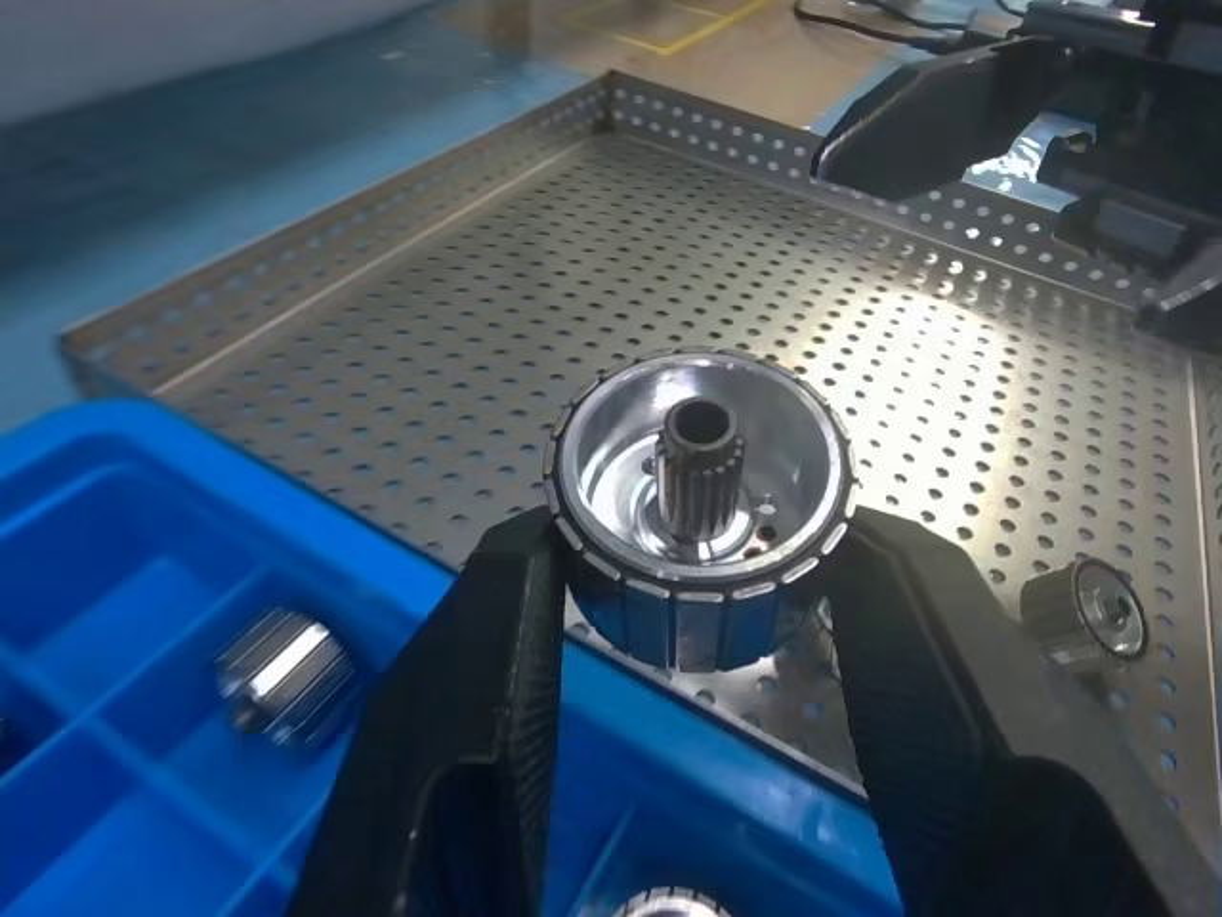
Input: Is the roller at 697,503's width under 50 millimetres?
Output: Yep.
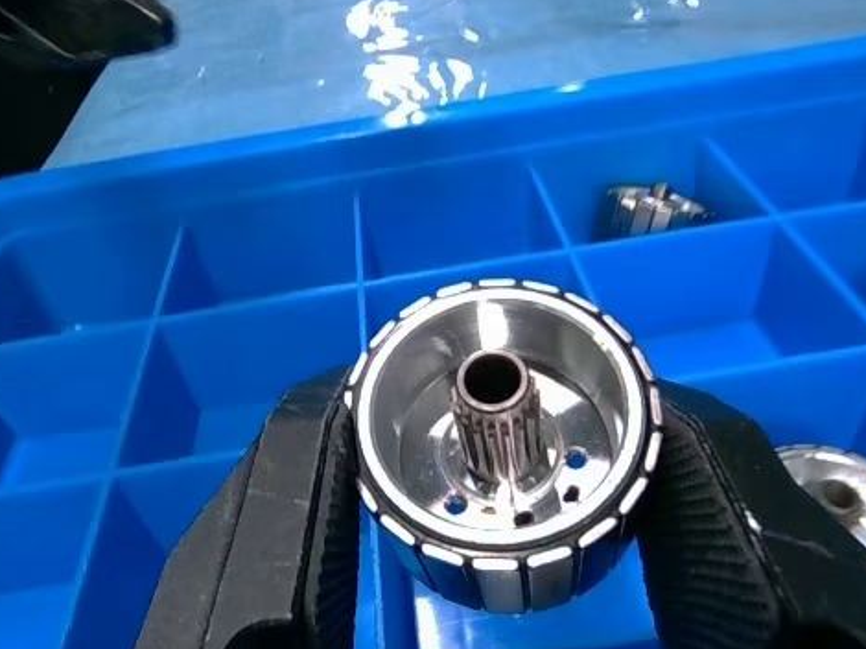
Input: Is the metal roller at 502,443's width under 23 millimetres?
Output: Nope.
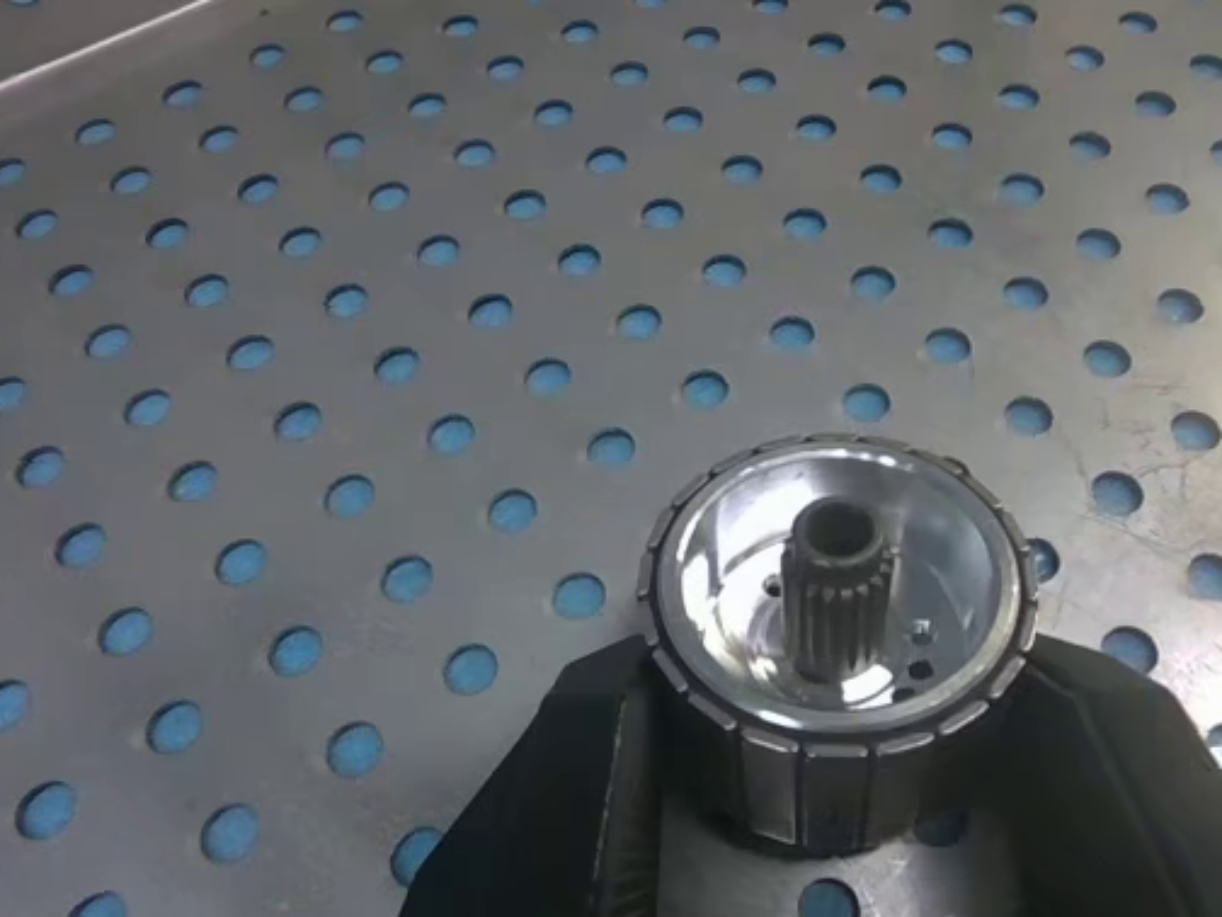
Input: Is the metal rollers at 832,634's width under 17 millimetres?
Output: Nope.
